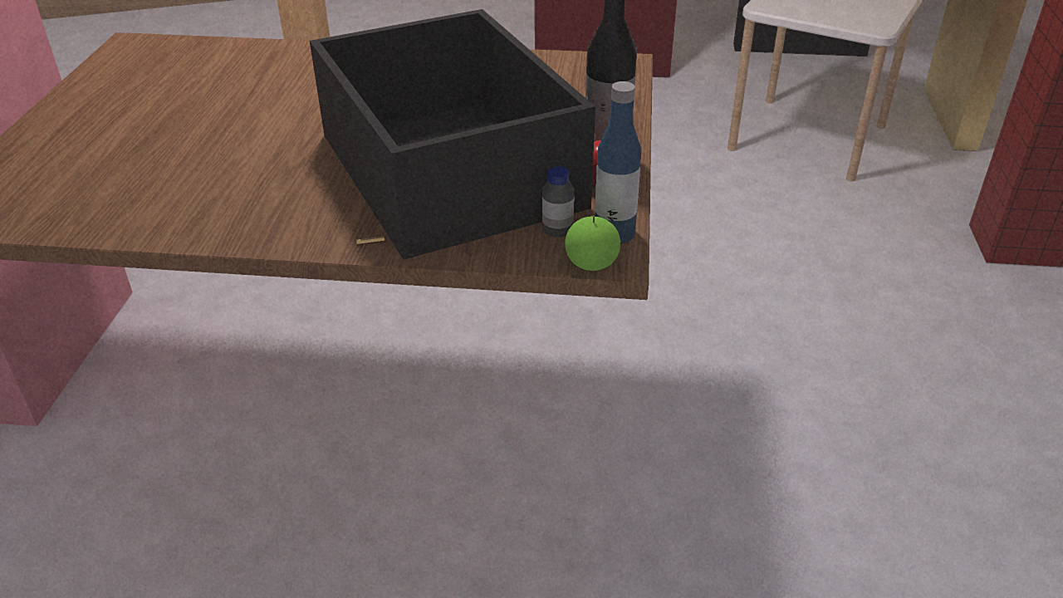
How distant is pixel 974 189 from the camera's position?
2846mm

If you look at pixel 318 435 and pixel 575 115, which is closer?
pixel 575 115

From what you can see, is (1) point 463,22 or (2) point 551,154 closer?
(2) point 551,154

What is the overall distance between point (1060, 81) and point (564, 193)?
5.007ft

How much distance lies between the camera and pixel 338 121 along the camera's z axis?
1.483 m

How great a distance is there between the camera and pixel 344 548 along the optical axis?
1.834 meters

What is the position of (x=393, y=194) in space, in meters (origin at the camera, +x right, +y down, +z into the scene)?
(-0.187, -0.141, 1.287)

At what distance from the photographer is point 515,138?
1.305 meters

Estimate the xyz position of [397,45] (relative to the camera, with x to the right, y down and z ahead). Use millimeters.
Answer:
(-222, -419, 1572)

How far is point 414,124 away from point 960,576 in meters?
1.304

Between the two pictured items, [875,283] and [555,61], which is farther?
[875,283]

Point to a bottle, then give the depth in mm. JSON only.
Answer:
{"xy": [619, 165], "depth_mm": 1285}

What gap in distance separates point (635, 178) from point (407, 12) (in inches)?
114.27

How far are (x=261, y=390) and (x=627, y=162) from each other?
1232mm

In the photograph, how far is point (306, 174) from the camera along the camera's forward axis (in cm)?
152.1

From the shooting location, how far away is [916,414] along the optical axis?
2113 millimetres

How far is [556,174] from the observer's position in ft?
4.371

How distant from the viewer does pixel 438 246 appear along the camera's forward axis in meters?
1.352
